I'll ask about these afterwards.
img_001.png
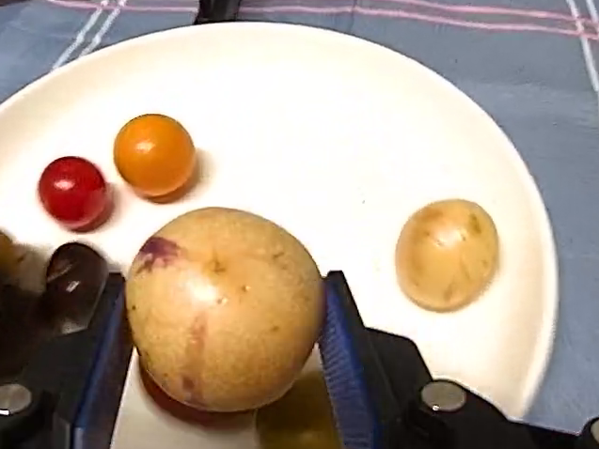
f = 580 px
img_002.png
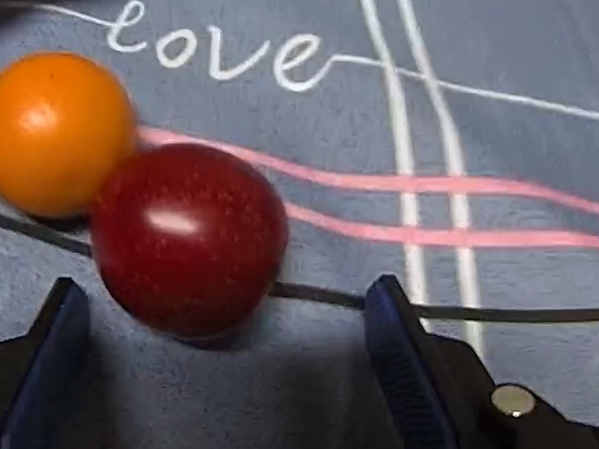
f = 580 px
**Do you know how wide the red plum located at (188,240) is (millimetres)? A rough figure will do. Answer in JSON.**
{"estimate_mm": 37}

